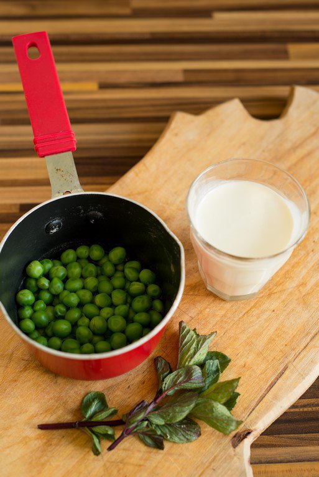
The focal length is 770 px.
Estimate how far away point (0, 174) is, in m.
0.718
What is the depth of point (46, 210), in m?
0.538
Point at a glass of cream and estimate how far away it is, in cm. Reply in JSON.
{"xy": [245, 225], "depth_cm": 54.3}
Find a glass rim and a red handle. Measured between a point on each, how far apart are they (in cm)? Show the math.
Glass rim: pixel (240, 257), depth ≈ 50.4 cm
Red handle: pixel (43, 95), depth ≈ 54.8 cm
Gap in the image plane ≈ 17.8 cm
Depth gap = 54.8 - 50.4 = 4.4 cm
Straight-line distance = √(gap in the image plane² + depth gap²) = √(17.8² + 4.4²) = 18.3 cm
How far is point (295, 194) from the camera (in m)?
0.560
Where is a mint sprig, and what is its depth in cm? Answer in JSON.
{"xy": [168, 401], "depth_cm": 51.0}
